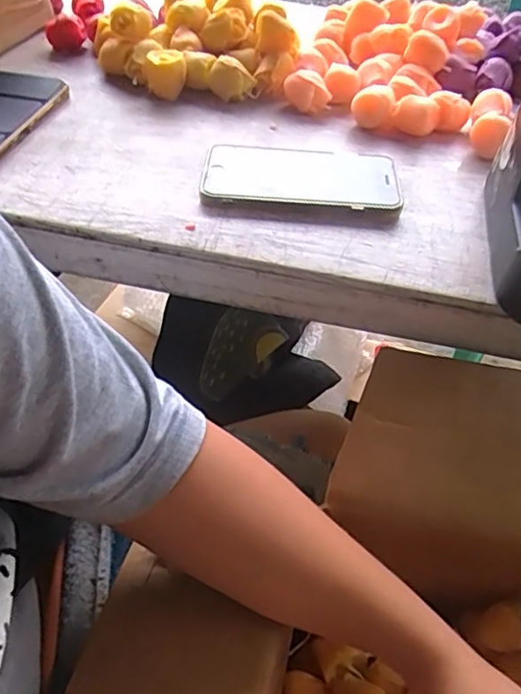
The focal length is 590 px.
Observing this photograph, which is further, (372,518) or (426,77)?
(426,77)

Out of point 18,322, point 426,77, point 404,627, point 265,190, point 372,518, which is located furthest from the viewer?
point 426,77

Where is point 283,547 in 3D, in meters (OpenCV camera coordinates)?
(0.013, 0.113, 0.336)

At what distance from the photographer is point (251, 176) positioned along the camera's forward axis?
45.9 centimetres

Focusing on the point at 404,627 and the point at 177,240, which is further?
the point at 177,240

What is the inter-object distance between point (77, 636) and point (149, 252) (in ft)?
0.86

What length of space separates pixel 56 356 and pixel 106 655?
213mm

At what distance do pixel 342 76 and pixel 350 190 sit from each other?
0.18 m

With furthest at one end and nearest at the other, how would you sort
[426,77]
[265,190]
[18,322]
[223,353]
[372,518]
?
[223,353], [426,77], [265,190], [372,518], [18,322]

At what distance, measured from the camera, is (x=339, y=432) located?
1.806 ft

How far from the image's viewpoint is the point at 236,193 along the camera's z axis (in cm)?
45.2

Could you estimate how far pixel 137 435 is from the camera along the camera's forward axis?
0.32 meters

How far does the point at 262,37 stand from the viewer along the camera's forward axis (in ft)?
1.87

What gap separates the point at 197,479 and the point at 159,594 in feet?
0.35

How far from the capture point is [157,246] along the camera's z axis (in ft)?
1.40

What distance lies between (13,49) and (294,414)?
0.48m

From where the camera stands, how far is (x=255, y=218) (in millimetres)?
441

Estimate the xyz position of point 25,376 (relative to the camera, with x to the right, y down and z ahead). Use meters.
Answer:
(-0.101, 0.012, 0.256)

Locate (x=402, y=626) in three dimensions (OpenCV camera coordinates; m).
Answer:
(0.079, 0.154, 0.330)

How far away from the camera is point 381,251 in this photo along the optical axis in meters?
0.43

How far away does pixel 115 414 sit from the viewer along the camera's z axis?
30.4 cm

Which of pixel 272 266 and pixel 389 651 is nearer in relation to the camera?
pixel 389 651

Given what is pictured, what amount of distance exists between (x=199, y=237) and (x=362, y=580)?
0.25 metres
